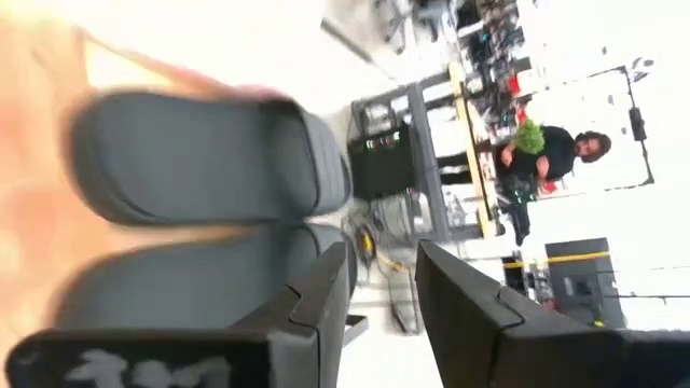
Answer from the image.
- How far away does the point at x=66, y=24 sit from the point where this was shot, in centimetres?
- 31.4 centimetres
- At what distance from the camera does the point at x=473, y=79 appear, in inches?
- 106.9 inches
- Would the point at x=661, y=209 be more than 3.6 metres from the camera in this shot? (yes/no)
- No
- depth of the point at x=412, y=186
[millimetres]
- 2342 millimetres
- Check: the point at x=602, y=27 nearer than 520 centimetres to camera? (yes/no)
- Yes
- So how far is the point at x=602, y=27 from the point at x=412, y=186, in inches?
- 79.3 inches
